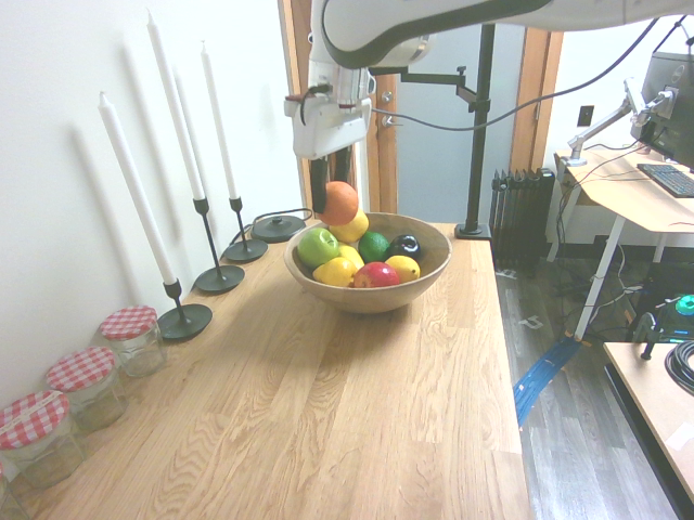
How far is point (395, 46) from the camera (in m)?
0.477
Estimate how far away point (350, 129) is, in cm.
69.0
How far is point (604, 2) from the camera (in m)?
0.410
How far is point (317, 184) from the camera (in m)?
0.680
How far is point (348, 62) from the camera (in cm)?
50.0
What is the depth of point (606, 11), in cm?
41.7
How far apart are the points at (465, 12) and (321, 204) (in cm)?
35.1
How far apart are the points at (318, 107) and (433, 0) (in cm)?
20.1
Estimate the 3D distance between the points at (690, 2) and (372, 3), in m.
0.298
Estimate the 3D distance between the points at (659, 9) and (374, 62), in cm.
27.8
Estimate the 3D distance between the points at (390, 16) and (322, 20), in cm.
8.3
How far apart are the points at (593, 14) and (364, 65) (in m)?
0.235
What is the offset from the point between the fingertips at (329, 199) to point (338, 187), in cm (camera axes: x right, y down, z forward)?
1.6, -2.3, 1.6
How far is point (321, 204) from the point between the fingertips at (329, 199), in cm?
3.8
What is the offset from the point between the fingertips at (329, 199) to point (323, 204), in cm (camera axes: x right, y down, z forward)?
-0.7, 1.2, -3.6
